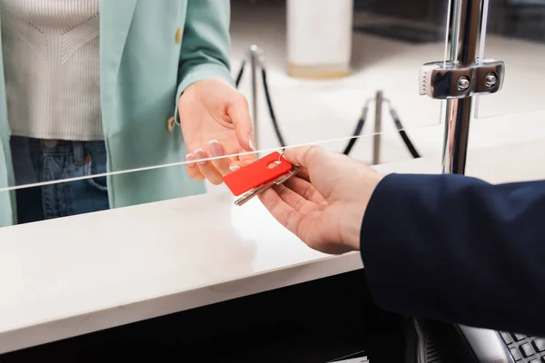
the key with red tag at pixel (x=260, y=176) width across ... 2.9 cm
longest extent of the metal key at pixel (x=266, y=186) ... 6.8 cm
